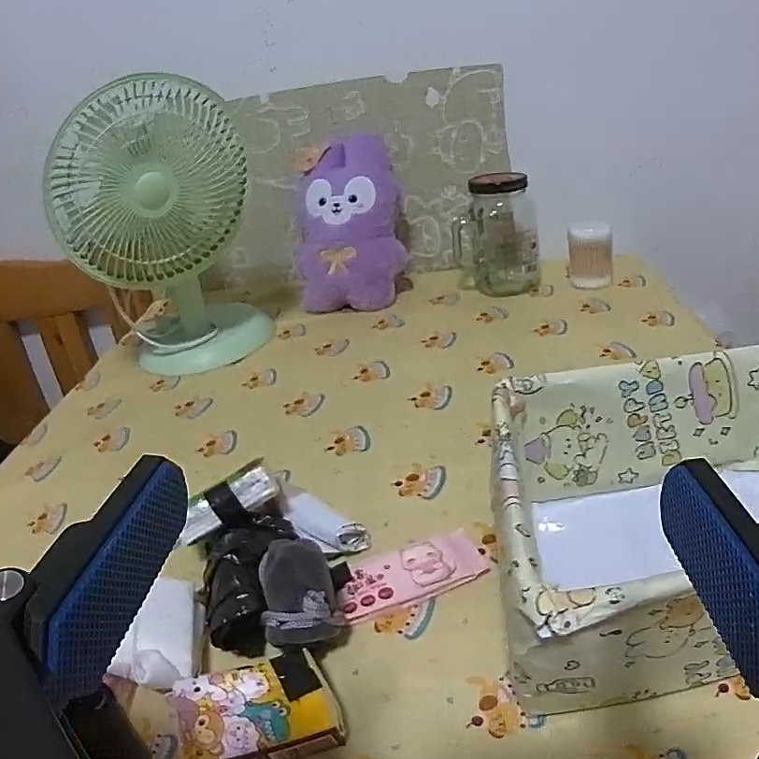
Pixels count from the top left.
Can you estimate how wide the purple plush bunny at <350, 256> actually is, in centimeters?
12.2 centimeters
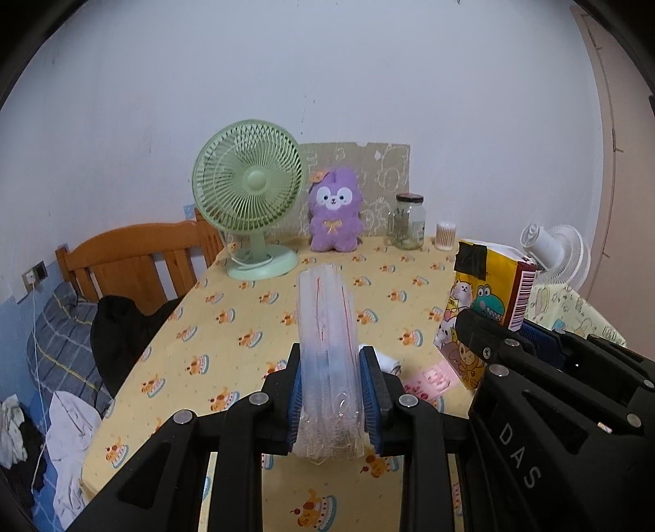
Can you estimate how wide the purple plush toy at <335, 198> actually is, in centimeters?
12.8 centimeters
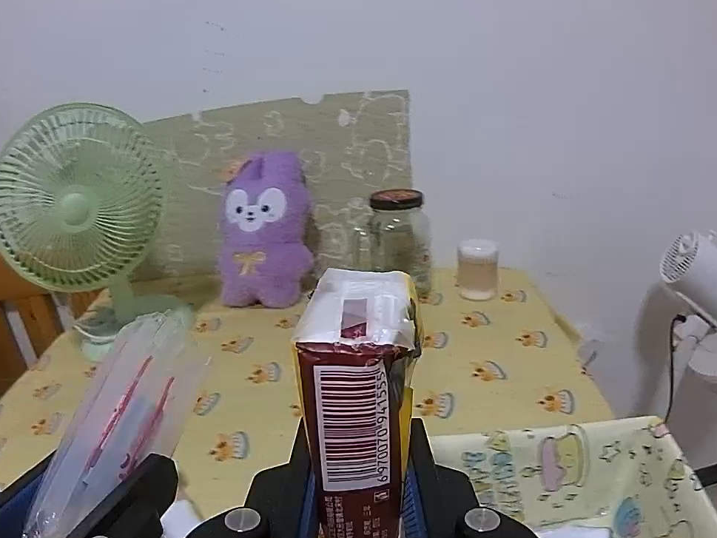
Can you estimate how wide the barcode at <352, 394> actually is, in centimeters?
1.4 centimeters
